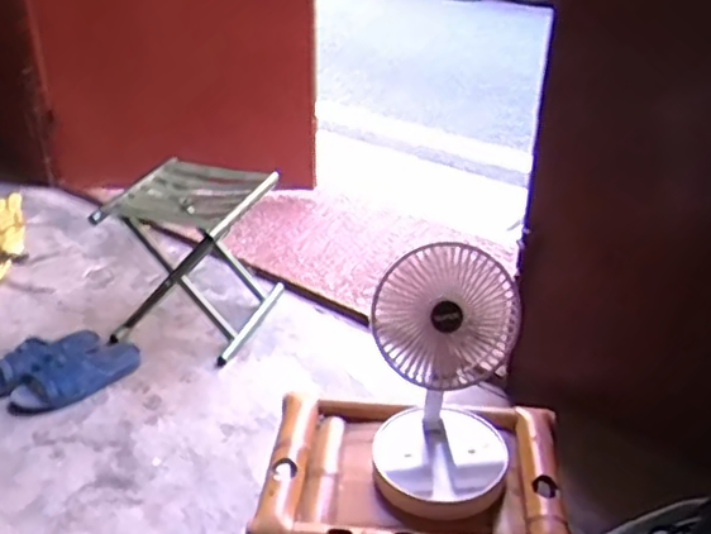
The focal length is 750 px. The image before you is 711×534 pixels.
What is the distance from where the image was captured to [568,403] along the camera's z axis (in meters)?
1.460

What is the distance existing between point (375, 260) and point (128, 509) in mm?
961

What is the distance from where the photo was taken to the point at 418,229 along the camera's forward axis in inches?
78.16

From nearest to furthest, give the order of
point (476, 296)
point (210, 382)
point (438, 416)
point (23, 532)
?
point (476, 296) < point (438, 416) < point (23, 532) < point (210, 382)

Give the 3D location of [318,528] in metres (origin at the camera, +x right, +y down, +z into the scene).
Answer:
(-0.042, 0.296, 0.846)

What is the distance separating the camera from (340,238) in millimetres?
2071

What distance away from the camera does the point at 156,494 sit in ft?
3.986

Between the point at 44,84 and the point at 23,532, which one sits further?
the point at 44,84

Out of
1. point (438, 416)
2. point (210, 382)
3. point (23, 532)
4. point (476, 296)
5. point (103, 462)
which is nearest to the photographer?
point (476, 296)

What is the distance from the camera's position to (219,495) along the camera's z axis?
121.8 cm

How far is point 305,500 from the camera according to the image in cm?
89.7

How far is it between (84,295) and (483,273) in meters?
1.185

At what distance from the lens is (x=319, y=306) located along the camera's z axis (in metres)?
1.675

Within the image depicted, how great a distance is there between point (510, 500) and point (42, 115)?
1.861 metres

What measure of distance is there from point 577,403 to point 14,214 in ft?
5.224

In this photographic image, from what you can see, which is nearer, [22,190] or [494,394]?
[494,394]

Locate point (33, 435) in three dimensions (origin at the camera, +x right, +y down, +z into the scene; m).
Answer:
(-0.568, 0.298, 1.318)

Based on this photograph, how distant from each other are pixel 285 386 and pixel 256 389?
2.30 inches

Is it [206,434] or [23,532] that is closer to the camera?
[23,532]

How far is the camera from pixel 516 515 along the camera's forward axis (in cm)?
87.5

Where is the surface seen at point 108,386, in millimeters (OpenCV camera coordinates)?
(-481, 233, 1454)

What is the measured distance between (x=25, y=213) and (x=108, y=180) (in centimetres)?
26.2

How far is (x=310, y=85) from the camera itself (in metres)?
2.007
